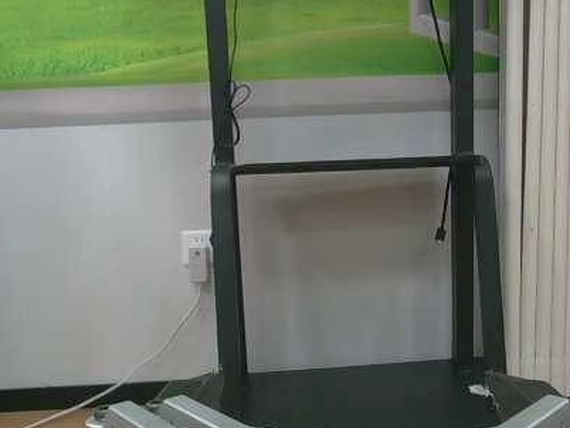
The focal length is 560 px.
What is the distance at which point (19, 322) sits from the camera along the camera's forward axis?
1.380m

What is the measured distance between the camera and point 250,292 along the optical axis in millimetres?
1355

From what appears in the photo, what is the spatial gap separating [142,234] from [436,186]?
0.712 metres

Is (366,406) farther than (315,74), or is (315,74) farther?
(315,74)

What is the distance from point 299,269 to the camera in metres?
1.349

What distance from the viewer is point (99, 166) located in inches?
52.67

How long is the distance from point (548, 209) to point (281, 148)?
0.616 m

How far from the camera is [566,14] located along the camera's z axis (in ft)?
3.729

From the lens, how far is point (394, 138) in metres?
1.316

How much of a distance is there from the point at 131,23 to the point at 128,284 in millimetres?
602

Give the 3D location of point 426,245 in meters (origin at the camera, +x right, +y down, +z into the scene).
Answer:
(0.347, 0.078, 1.336)

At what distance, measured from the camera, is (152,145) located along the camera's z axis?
4.363 feet

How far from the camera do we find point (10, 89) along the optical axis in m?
1.326

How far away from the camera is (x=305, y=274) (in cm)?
134.9

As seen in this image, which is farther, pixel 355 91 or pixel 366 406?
pixel 355 91

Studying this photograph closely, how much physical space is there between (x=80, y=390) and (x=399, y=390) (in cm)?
78.7

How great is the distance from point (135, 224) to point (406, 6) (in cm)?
81.0

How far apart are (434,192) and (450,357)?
1.399ft

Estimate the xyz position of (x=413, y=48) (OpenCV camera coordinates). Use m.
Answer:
(0.299, -0.383, 1.294)

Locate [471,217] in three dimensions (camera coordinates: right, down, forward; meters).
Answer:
(0.414, 0.008, 1.204)
